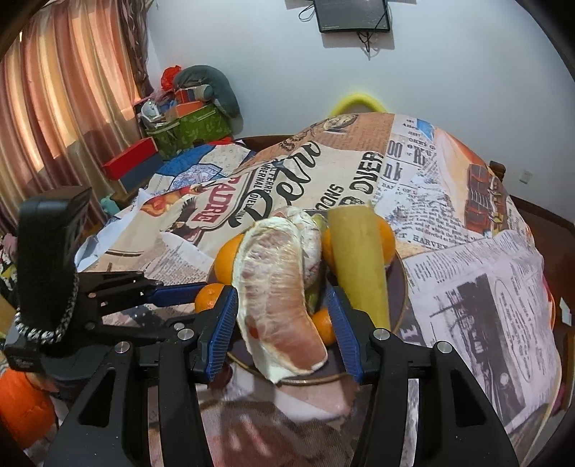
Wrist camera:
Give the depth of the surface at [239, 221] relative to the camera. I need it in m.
That's 0.298 metres.
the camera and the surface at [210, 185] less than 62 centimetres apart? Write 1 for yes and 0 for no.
1
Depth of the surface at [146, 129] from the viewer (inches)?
Maybe 57.0 inches.
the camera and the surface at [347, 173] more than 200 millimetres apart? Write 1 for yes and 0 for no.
1
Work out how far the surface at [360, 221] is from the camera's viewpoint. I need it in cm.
Its depth is about 13.4 centimetres.
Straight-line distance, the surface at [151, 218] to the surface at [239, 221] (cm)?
Just about 20.9 centimetres.
